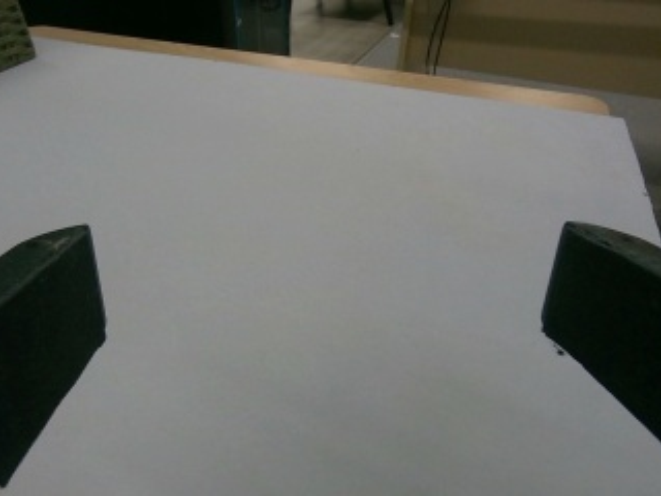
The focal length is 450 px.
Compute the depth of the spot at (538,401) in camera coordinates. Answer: 7.4 in
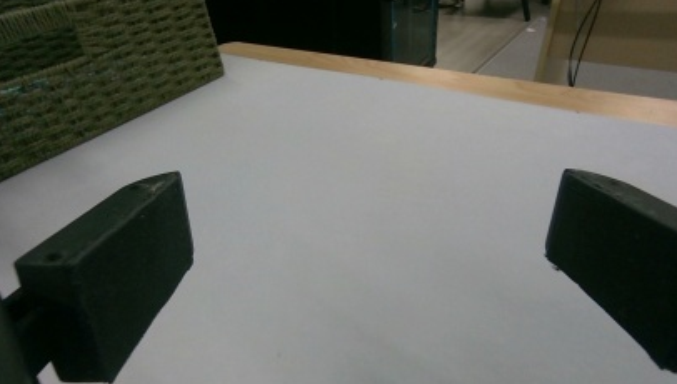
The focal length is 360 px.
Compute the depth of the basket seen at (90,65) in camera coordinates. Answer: 14.0 in
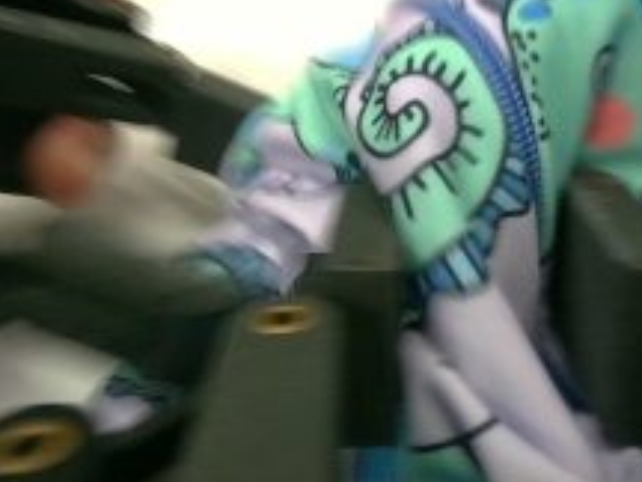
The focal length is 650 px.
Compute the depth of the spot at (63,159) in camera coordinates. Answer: 7.1 in
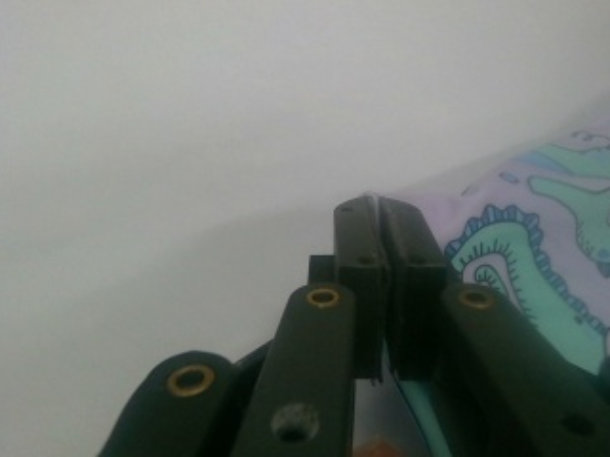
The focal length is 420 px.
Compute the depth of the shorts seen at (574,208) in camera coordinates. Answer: 6.0 in
